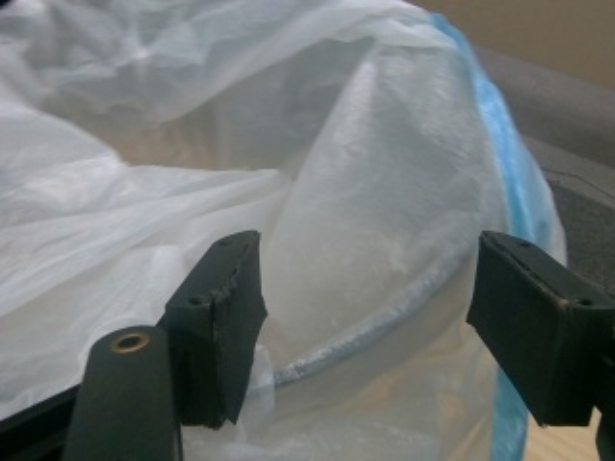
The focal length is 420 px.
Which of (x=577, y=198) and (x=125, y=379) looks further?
(x=577, y=198)

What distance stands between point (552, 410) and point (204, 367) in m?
0.061

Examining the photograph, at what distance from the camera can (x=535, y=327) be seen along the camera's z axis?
73mm

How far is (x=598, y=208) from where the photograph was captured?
131.3 cm

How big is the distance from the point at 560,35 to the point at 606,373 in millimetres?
1438

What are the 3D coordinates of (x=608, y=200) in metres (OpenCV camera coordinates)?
(1.007, -0.100, 1.335)

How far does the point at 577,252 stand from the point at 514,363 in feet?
4.446

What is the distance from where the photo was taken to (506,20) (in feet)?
4.049

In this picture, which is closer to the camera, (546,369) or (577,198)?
(546,369)

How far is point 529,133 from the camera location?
1.561 metres

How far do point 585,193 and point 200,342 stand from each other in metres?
1.615

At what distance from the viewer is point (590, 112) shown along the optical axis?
1663 millimetres

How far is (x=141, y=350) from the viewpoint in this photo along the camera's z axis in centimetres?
6.4

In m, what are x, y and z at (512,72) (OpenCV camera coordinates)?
(0.934, -0.723, 1.848)

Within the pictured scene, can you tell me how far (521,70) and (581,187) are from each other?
760mm

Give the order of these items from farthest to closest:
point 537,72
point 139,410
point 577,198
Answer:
point 537,72 → point 577,198 → point 139,410

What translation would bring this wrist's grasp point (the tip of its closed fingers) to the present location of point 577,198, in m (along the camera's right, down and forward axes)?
(0.888, -0.115, 1.230)

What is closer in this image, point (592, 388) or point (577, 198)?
point (592, 388)

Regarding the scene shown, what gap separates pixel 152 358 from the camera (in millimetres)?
62

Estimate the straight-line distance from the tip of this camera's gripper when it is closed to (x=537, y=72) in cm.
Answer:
215.8

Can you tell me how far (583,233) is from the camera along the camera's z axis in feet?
4.086

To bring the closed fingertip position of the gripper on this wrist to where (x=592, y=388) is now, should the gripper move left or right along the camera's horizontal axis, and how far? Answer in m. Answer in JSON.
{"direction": "right", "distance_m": 0.034}

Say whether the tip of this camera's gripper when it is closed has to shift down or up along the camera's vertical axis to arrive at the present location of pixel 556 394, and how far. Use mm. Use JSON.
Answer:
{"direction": "down", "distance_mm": 20}

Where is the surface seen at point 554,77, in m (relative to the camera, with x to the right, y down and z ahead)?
(1.120, -0.693, 1.826)

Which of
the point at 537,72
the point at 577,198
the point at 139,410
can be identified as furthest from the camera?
the point at 537,72

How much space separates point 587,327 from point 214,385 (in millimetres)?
63

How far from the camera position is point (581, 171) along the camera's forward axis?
4.685 ft
